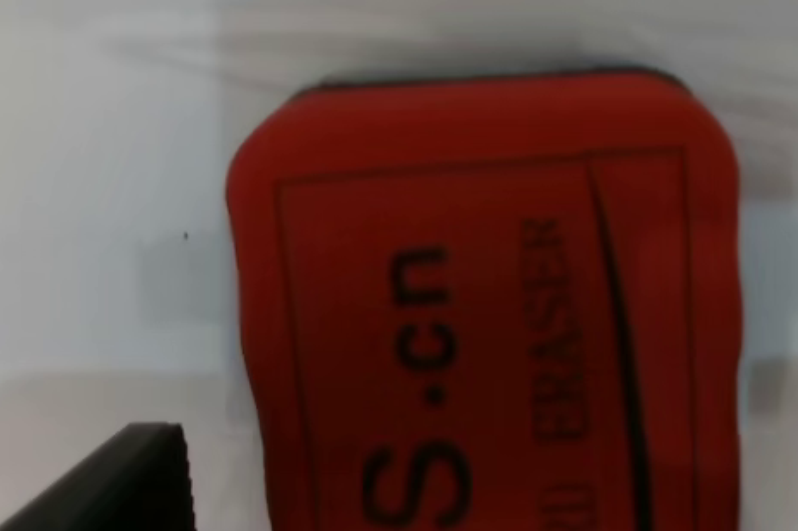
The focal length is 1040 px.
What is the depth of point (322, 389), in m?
0.12
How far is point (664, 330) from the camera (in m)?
0.12
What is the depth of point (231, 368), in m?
0.15
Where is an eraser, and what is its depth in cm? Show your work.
Position in the image: (482, 342)
Edge pixels: (241, 335), (740, 335)
Span in pixels = 740 − 241 = 499 px
Actual span ≈ 5.7 cm
Distance from the camera = focal length × actual span ÷ span in pixels = 1040 × 5.7 ÷ 499 = 11.9 cm
